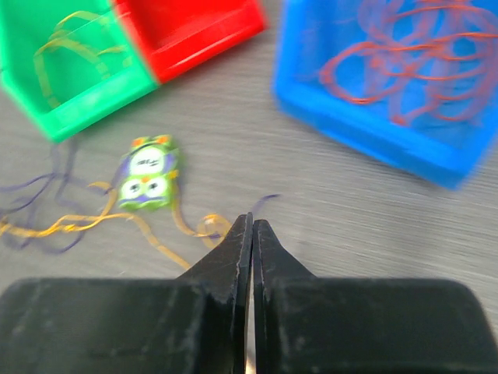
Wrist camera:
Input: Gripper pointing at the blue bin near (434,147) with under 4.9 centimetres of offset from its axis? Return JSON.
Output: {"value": false}
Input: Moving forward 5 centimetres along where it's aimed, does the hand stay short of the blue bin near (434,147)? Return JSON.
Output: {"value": true}
